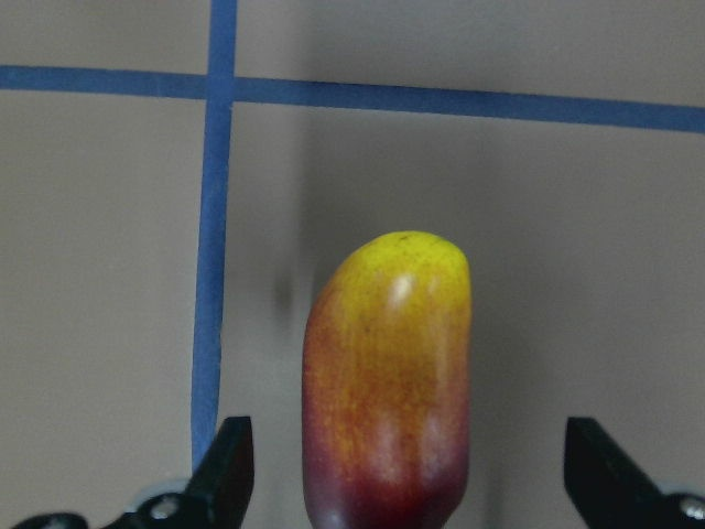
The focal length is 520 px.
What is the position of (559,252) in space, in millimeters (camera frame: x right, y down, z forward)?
(82, -4, 215)

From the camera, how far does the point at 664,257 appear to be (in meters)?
0.214

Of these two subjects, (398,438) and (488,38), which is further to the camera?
(488,38)

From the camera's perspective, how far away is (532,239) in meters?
0.215

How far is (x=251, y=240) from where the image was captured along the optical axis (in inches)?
8.54

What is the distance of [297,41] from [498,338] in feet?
0.486

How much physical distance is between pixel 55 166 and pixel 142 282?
0.060 m

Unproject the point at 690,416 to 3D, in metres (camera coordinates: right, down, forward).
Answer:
(0.141, 0.066, 0.221)

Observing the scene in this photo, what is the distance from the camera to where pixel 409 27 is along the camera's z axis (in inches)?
8.12

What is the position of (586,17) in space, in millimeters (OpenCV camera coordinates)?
(90, -98, 205)

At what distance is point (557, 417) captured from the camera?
0.222 metres

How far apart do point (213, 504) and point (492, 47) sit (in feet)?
0.621

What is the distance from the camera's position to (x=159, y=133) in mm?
212

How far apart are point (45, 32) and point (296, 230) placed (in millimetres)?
130

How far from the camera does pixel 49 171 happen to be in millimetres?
215

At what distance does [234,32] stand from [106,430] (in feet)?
0.586

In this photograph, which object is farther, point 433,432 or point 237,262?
point 237,262

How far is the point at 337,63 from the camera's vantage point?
209 millimetres

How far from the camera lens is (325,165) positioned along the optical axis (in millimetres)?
213

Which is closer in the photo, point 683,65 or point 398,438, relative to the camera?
point 398,438

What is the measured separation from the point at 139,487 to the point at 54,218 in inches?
4.86
